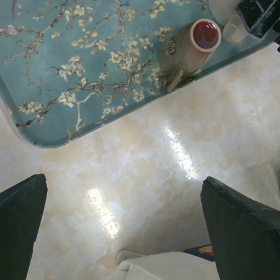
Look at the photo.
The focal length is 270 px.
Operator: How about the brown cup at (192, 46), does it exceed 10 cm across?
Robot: No
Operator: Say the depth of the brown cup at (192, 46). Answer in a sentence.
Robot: In this image, the depth of the brown cup at (192, 46) is roughly 32.8 cm.
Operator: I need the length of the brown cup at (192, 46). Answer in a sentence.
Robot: The estimate for the length of the brown cup at (192, 46) is 9.8 cm.
